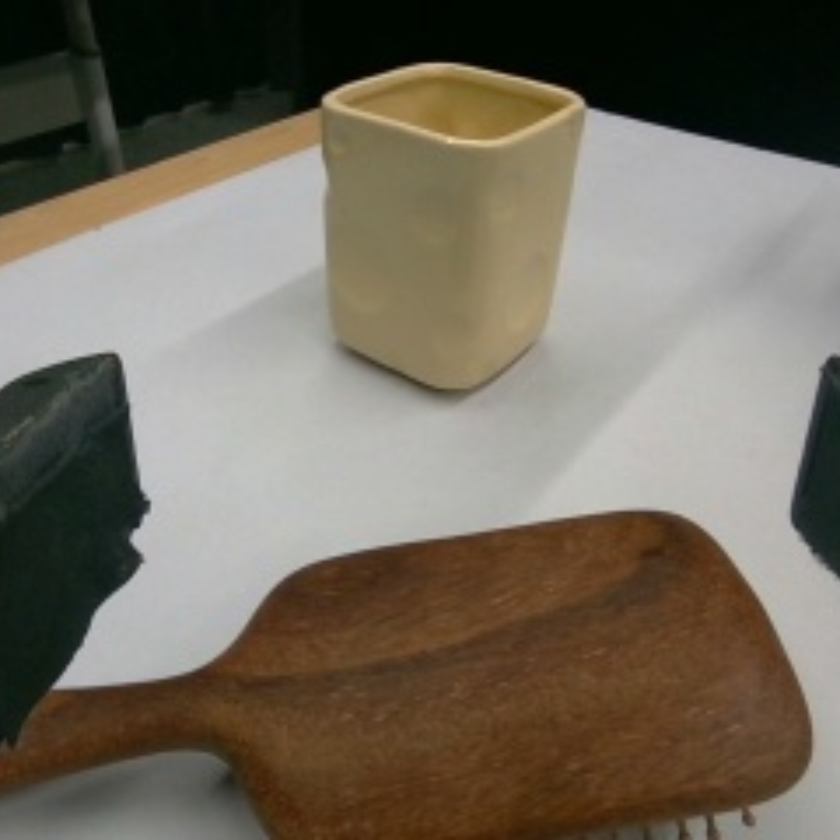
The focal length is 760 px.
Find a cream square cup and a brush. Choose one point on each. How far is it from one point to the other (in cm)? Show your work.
Cream square cup: pixel (488, 201), depth ≈ 26.4 cm
Brush: pixel (512, 684), depth ≈ 17.2 cm
Gap in the image plane ≈ 13.6 cm
Depth gap = 26.4 - 17.2 = 9.2 cm
Total distance = sqrt(gap in the image plane^2 + depth gap^2) = sqrt(13.6^2 + 9.2^2) = 16.4 cm
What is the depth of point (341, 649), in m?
0.182
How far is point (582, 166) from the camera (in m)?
0.531
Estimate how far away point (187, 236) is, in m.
0.431
